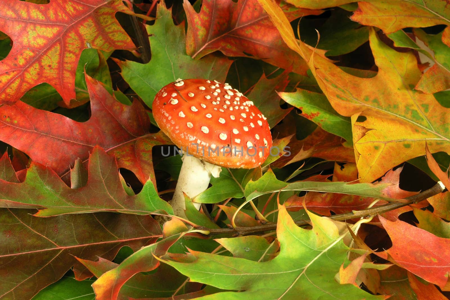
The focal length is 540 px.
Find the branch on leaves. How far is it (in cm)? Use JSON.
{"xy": [334, 217], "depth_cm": 32.8}
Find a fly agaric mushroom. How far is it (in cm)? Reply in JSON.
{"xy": [210, 132], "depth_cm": 33.2}
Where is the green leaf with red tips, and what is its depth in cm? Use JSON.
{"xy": [319, 112], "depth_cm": 36.5}
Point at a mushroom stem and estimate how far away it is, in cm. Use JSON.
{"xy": [192, 182], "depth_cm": 37.9}
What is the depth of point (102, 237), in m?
0.334
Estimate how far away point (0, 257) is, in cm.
32.0
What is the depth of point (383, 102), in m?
0.372
